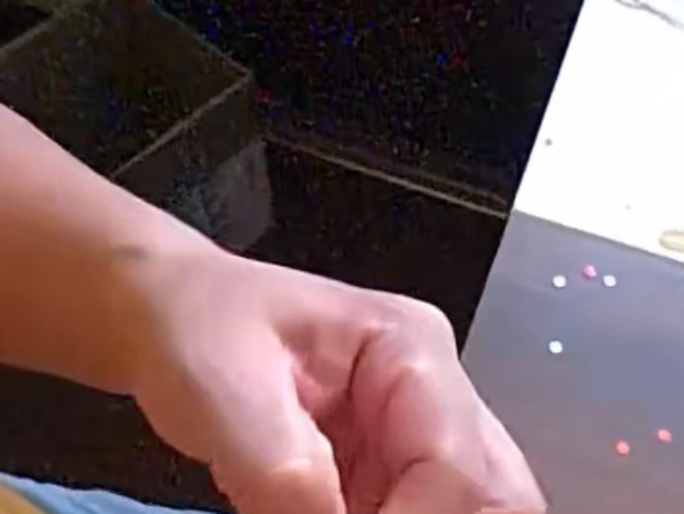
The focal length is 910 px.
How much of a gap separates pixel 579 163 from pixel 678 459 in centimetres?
14.9

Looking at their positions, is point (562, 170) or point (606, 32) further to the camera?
point (606, 32)

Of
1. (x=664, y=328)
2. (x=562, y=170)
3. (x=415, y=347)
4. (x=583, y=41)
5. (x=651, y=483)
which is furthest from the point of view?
(x=583, y=41)

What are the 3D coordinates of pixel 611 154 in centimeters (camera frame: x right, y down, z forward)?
(13.2, -5.0, 43.7)

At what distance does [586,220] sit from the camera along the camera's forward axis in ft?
1.358

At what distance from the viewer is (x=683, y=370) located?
37.3 centimetres

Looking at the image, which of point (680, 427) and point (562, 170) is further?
point (562, 170)

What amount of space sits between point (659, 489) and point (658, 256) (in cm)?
10.9

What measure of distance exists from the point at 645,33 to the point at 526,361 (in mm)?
208

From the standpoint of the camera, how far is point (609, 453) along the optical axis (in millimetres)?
353

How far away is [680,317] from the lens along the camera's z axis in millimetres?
389

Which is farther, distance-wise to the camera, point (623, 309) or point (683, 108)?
point (683, 108)

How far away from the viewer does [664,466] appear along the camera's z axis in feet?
1.158

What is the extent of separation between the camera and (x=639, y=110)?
45.0 centimetres

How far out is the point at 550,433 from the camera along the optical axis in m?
0.361

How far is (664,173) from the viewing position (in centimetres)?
42.9

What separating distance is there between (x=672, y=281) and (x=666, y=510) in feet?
0.341

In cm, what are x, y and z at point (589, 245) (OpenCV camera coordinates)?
(11.2, -0.5, 40.6)

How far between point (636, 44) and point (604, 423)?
0.218m

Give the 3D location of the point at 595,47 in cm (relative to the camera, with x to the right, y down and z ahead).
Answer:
(13.5, -11.1, 47.4)

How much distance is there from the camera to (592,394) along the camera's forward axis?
37.1 cm

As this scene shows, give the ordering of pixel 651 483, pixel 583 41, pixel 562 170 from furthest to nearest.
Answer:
pixel 583 41 > pixel 562 170 > pixel 651 483

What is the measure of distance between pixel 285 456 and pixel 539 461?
0.653 feet
